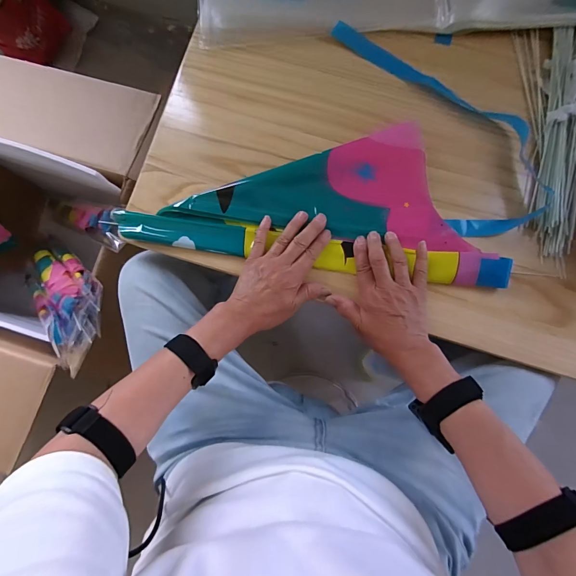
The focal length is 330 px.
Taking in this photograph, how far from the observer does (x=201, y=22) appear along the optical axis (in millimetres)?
500

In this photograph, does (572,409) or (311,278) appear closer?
(311,278)

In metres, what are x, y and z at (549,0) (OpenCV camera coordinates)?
(0.367, -0.404, 0.459)

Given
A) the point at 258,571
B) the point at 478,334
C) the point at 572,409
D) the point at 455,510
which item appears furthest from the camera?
the point at 572,409

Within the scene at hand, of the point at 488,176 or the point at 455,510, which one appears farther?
the point at 488,176

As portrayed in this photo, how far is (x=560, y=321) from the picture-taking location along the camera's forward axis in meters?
0.434

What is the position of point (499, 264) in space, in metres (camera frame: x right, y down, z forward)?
(0.272, -0.031, 0.420)

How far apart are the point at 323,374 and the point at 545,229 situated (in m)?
0.647

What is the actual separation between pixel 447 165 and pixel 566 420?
1018mm

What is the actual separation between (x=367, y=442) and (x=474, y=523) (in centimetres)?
15.2

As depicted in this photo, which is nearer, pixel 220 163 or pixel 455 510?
pixel 455 510

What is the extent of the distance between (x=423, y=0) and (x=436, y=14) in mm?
32

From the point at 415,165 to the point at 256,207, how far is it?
22.5 centimetres

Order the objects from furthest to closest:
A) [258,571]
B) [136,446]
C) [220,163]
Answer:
[220,163]
[136,446]
[258,571]

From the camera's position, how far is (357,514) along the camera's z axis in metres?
0.298

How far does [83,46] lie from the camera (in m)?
1.067

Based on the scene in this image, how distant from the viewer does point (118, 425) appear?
0.959 ft

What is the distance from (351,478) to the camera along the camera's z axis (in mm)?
339

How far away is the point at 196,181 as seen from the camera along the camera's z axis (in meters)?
0.488

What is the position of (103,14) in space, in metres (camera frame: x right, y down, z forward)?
(-0.599, -0.889, 1.064)

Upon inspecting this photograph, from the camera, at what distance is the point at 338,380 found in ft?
3.044

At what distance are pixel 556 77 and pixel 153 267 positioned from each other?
2.110 feet

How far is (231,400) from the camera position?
438mm
